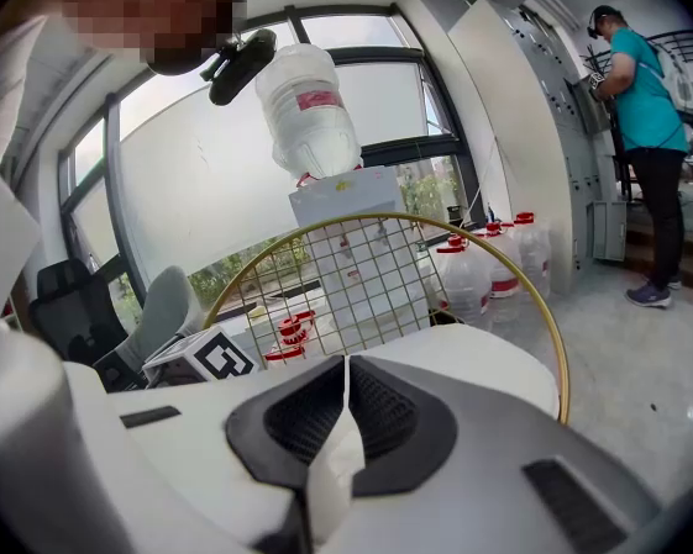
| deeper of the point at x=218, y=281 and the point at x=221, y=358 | The point at x=218, y=281. |
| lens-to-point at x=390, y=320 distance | 55 cm. |
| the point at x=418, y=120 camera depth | 112 cm. |
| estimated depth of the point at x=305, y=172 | 50 cm. |
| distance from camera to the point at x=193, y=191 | 95 cm. |
